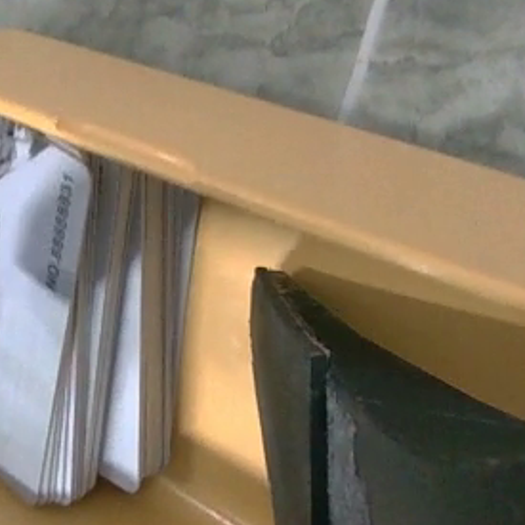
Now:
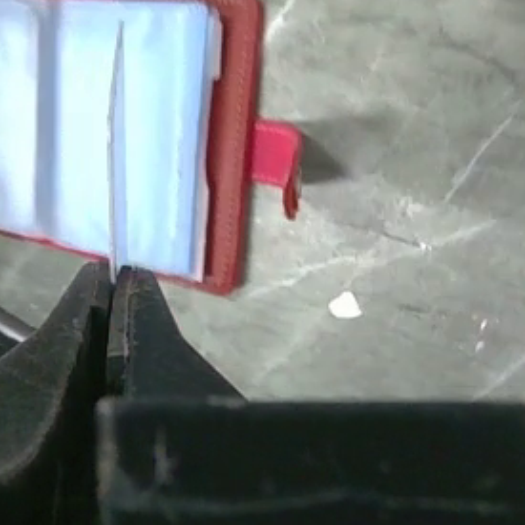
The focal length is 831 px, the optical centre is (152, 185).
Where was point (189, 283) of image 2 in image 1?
out of view
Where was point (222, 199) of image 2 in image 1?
out of view
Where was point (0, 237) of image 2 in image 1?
out of view
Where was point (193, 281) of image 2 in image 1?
out of view
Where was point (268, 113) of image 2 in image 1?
out of view
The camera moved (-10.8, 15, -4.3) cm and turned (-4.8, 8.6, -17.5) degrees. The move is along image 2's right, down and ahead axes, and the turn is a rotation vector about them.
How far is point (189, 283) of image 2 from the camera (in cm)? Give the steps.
In image 1: out of view, so can't triangulate
Depth ≈ 30.0 cm
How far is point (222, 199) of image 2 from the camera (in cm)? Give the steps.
In image 1: out of view, so can't triangulate
Depth ≈ 28.6 cm
